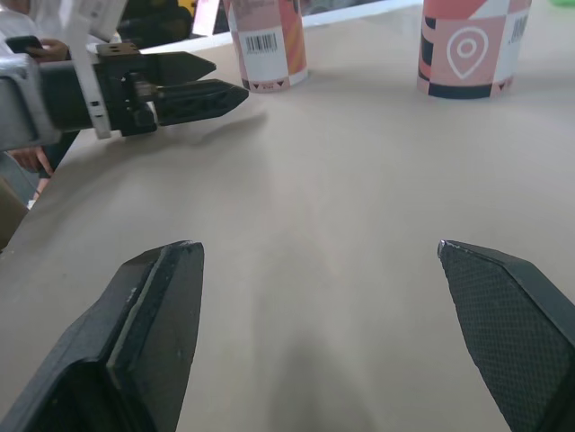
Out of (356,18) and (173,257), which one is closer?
(173,257)

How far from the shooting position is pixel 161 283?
0.230 feet

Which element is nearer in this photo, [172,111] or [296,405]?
[296,405]

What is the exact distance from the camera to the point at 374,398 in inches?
3.99

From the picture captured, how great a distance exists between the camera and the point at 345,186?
0.19m

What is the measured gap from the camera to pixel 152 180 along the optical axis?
0.737ft

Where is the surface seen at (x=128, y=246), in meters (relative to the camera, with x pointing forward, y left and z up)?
(0.176, 0.082, -0.014)

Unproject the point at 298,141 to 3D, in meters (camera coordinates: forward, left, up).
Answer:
(0.239, -0.006, 0.051)

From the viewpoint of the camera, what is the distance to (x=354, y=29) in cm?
50.0

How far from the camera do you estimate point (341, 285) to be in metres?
0.14

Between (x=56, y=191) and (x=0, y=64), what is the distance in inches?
3.61

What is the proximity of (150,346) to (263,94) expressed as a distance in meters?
0.30

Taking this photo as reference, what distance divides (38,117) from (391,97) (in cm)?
26.2

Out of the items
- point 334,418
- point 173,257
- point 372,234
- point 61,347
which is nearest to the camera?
point 61,347

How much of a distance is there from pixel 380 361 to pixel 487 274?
48 mm

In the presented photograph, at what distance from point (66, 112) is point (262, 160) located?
152mm

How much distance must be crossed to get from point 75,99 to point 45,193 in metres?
0.07

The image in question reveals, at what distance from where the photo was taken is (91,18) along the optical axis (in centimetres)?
21.7

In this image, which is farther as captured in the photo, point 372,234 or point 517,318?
point 372,234

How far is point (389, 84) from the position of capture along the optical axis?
0.30 m

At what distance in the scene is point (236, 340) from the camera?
0.12 meters

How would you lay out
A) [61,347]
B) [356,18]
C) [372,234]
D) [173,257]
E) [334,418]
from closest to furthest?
[61,347] → [173,257] → [334,418] → [372,234] → [356,18]

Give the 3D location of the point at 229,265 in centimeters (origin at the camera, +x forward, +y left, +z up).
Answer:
(15.4, 2.6, -2.1)
